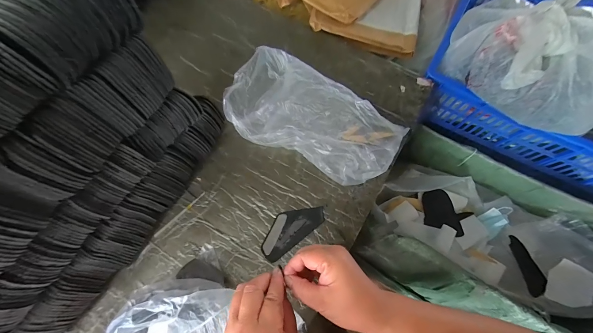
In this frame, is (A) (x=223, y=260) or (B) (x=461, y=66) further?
(B) (x=461, y=66)

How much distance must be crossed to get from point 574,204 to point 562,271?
0.565ft

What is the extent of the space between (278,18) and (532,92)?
0.61 metres

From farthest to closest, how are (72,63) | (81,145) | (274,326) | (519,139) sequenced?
(519,139) → (81,145) → (72,63) → (274,326)

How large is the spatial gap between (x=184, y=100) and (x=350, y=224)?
384 millimetres

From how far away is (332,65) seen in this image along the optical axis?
0.66 m

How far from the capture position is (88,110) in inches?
12.69

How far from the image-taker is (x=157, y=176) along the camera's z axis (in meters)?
0.47

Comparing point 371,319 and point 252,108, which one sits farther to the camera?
point 252,108

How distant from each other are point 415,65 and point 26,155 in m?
0.79

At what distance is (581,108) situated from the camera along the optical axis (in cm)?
45.9

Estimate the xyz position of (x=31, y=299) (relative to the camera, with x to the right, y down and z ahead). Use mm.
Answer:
(-377, 189, 356)

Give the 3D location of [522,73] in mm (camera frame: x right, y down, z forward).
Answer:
(393, -163, 437)

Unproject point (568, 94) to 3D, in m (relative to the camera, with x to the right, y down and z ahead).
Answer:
(0.501, -0.133, 0.460)

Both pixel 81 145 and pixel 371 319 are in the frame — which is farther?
pixel 81 145

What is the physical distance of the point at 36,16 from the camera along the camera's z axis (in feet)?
0.80

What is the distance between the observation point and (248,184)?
0.54m

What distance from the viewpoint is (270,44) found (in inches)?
26.76

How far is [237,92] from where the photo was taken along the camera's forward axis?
0.54 m

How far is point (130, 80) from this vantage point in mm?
342

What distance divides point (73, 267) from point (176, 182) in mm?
204

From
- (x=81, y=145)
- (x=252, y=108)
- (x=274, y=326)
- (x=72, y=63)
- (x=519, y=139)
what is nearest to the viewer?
(x=274, y=326)

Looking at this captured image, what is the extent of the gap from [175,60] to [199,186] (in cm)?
34.9
